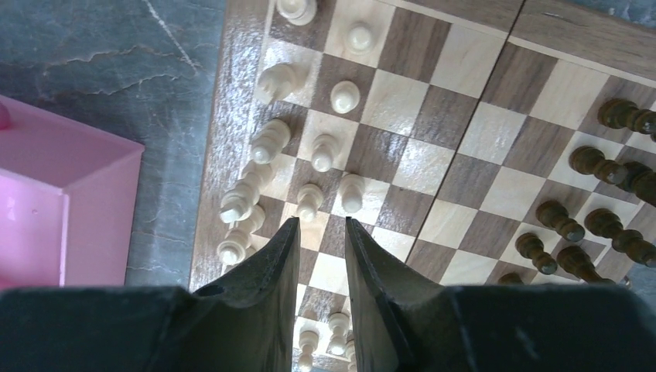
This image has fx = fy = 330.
Does the checkered wooden board located at column 472, row 118 come before or after the image centre in a left-to-right scan? Answer in JSON.
=> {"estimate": "after"}
I want to add a text label beside the dark pawn located at column 552, row 215 on its side away from the gripper. Should it go to the left or right of the dark pawn located at column 552, row 215? Answer in JSON.
=> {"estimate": "right"}
Suppose a half-photo thumbnail must exclude the part of the checkered wooden board located at column 472, row 118. Which half, left or right, should it show? Answer in JSON.
=> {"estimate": "left"}
